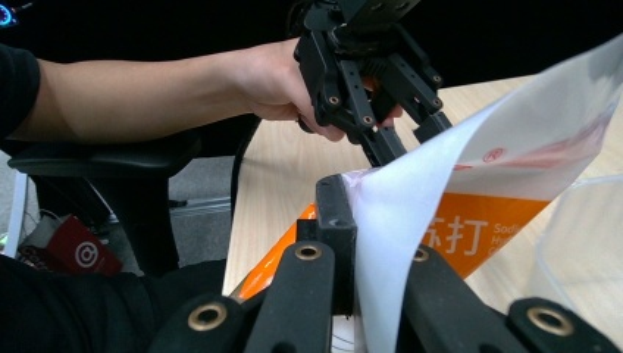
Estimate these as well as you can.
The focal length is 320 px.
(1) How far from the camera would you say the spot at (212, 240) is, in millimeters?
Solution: 1229 mm
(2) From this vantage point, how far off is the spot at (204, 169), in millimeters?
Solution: 1524 mm
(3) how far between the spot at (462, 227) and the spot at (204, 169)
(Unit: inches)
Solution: 59.3 in
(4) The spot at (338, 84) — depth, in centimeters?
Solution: 19.5 cm
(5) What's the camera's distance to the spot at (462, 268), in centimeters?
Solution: 14.7 cm
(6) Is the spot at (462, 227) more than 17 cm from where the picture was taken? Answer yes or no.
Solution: No
